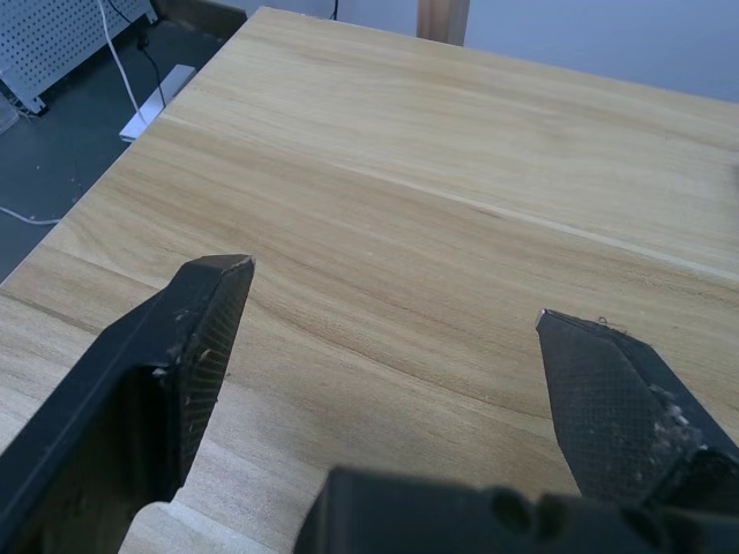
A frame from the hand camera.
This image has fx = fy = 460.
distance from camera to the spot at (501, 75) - 24.5 cm
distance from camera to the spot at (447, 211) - 19.8 cm
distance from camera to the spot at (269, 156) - 22.4 cm
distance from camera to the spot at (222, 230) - 19.7 cm
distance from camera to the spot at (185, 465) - 7.1 cm
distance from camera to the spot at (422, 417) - 14.9 cm
